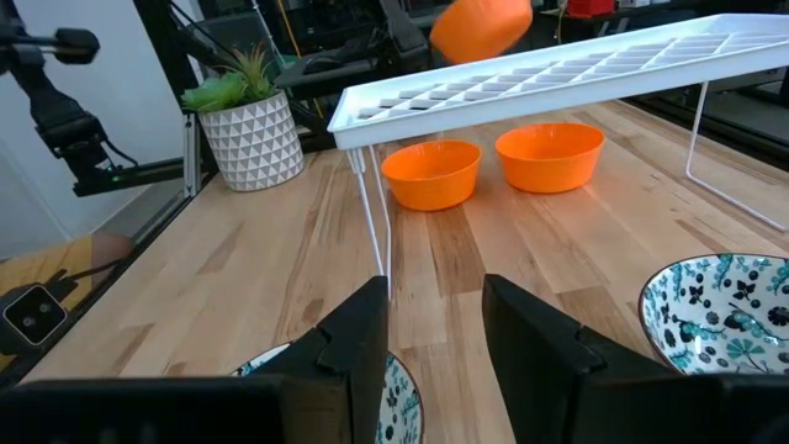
remaining gripper advance to the patterned bowl at pixel (x=713, y=302), in m?
0.106 metres
remaining gripper advance to the white rack at pixel (x=441, y=105), in m?
0.184 metres
Before grasping the white rack at pixel (x=441, y=105), what lateral and vertical alignment move is needed, in m?
0.017 metres right; 0.035 metres up
Please say whether the patterned bowl at pixel (x=713, y=302) lies to the right of the robot's hand. True or false?
true
If I want the jaws centered on the patterned bowl at pixel (x=713, y=302) vertically in the wrist view, how far up or down do I go, in m?
0.071 metres down
